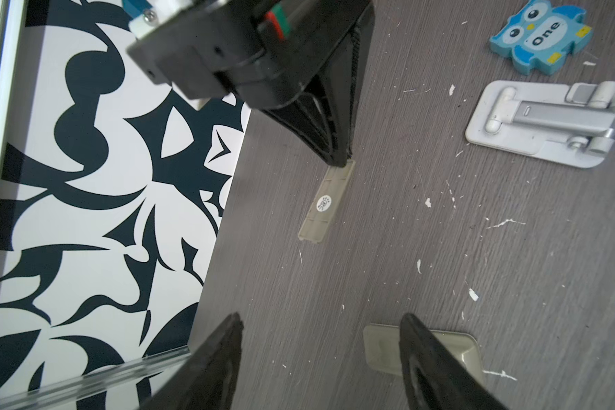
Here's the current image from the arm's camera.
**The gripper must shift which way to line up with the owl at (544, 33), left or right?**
right

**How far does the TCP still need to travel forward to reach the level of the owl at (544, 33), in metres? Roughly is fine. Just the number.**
0.20

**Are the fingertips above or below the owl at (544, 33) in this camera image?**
below

